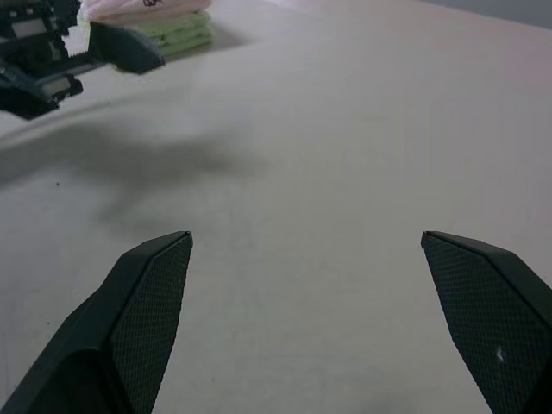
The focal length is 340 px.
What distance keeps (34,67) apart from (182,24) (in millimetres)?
256

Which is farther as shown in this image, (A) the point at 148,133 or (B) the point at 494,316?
(A) the point at 148,133

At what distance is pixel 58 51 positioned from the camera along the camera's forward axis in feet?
0.791

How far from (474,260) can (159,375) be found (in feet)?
0.249

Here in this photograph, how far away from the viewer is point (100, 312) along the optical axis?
6.2cm

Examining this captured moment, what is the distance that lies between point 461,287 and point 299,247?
13.3cm

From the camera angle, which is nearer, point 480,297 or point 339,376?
point 480,297

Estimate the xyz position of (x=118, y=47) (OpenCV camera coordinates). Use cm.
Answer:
(-10.8, -11.2, 23.8)

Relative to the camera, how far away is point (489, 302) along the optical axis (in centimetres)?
7.2

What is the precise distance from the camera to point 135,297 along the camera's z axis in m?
0.066

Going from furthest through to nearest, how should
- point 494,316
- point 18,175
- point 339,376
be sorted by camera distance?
point 18,175
point 339,376
point 494,316

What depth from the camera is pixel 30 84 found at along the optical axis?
0.223 meters

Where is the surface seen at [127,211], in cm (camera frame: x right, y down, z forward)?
(-10.3, 0.4, 24.1)

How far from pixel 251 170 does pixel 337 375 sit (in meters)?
0.162

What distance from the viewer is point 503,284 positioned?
2.69 inches

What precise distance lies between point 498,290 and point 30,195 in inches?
11.93

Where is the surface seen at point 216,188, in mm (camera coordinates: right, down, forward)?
(-41, -14, 254)

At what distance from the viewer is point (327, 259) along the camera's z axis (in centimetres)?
20.5

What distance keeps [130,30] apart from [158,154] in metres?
0.095

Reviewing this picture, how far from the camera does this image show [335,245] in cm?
21.2

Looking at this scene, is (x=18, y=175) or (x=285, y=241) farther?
(x=18, y=175)

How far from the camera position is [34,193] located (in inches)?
10.31

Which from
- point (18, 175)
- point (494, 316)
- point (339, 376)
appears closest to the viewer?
point (494, 316)
